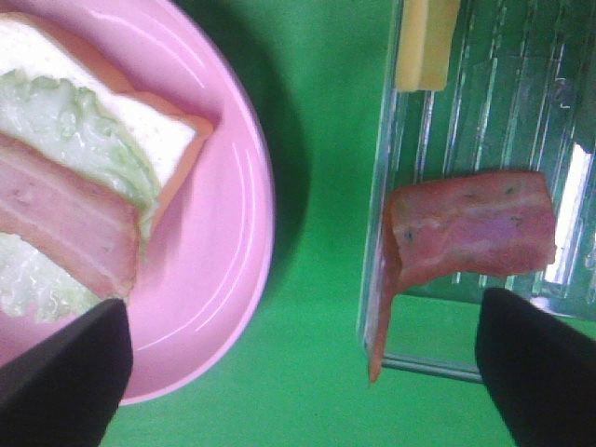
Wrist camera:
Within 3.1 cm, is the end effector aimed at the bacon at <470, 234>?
Nope.
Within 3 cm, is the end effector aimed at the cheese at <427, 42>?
Nope.
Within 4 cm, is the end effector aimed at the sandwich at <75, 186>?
Nope.
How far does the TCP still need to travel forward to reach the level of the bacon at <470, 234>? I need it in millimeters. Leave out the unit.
74
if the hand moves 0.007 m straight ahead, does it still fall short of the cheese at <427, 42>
Yep.
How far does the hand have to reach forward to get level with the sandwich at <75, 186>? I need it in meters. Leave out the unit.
0.084
